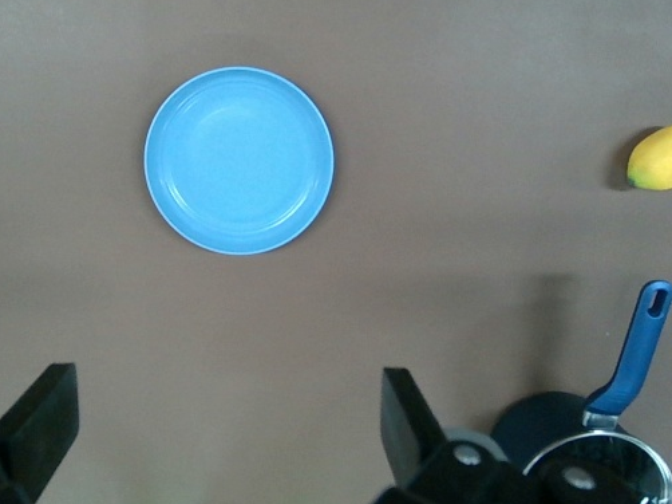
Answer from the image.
> Vertically, in the tool's frame, how far is it from the tool tip's line to the blue plate seen at column 238, row 158?
A. 4.8cm up B. 4.8cm down
A
> Ignoring left-right and up-down, how far ahead of the fingers along the approach axis is the blue plate seen at column 238, row 158?
A. 58.7cm B. 121.7cm C. 40.7cm D. 84.5cm
C
